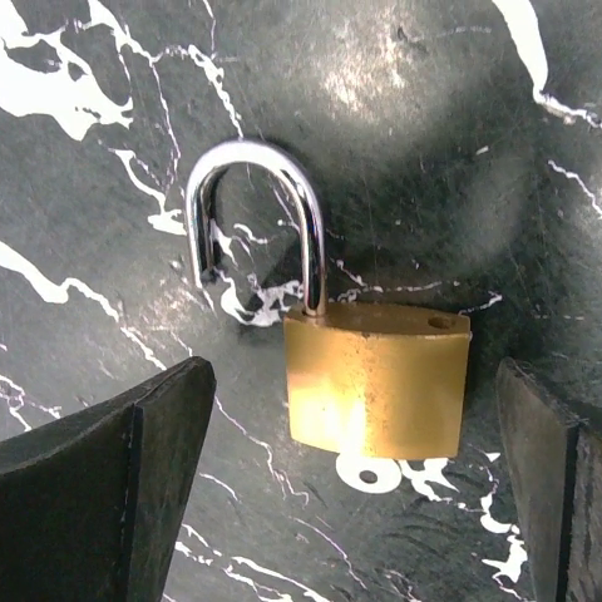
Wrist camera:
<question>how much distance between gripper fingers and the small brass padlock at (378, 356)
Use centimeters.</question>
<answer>~1.6 centimeters</answer>
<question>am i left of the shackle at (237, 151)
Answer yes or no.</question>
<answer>No</answer>
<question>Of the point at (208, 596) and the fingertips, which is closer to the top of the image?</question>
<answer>The fingertips</answer>
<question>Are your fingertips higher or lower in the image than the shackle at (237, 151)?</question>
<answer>Lower</answer>
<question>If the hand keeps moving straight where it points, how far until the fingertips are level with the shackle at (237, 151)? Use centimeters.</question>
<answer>~3.1 centimeters</answer>
